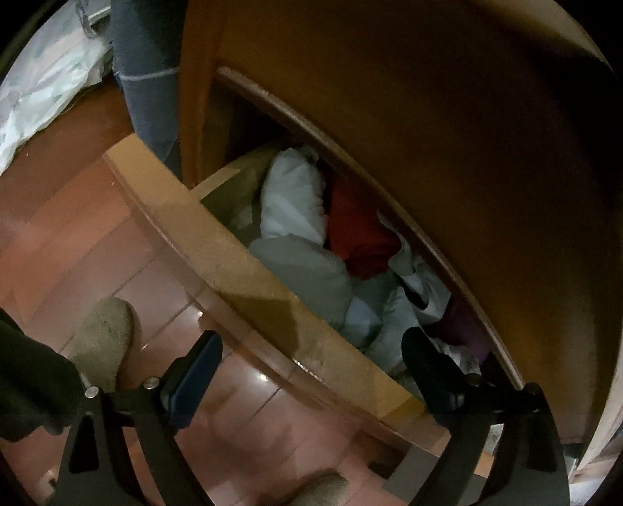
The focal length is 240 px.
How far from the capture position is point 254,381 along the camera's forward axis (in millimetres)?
168

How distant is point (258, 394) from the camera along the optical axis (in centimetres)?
16.6

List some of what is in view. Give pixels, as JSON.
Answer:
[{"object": "wooden drawer", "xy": [241, 273]}, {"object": "tiled floor", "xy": [78, 234]}]

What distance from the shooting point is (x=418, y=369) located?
84 mm

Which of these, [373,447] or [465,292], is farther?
[373,447]

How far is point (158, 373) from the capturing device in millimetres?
145

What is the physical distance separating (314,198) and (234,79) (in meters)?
0.102

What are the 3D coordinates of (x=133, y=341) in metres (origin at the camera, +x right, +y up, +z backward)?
(-0.140, -0.061, -0.145)

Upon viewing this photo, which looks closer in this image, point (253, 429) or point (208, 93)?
point (208, 93)

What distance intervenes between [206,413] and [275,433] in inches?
2.31

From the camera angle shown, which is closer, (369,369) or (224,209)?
(369,369)

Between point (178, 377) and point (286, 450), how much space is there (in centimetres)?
14.8

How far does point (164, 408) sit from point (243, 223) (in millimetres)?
161

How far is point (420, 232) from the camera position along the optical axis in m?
0.103

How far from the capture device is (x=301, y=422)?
170 millimetres

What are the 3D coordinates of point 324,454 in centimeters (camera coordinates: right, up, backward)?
(1.3, -17.2, -16.6)

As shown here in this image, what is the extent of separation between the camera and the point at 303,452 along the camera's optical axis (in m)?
0.161

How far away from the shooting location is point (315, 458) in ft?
0.532
